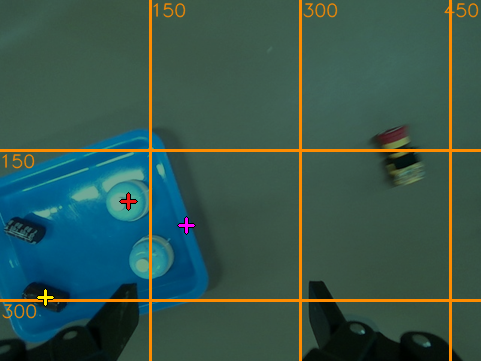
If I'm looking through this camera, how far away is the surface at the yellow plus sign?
Roughly 45.2 cm
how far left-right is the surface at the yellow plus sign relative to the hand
29.6 cm left
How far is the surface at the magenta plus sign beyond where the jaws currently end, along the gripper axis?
Roughly 25.5 cm
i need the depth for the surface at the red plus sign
Roughly 41.7 cm
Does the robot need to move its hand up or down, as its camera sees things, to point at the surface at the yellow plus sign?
Down
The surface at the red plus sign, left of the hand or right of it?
Left
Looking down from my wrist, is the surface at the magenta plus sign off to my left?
Yes
